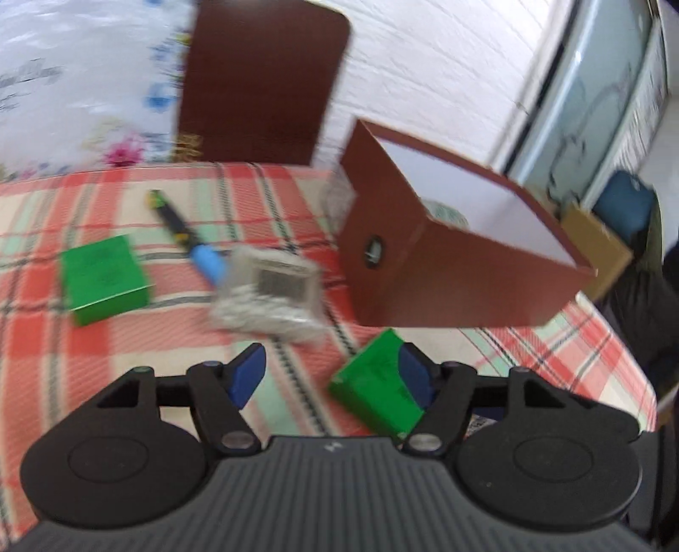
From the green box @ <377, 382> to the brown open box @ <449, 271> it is 9 centimeters.
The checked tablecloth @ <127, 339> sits 17 centimeters from the camera.
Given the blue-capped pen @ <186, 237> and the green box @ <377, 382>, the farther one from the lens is the blue-capped pen.
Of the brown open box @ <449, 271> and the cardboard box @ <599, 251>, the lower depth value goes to the brown open box.
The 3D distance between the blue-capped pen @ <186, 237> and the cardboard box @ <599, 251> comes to 132 centimeters.
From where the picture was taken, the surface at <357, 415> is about 18 centimeters away.
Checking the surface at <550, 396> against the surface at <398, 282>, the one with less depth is the surface at <550, 396>.
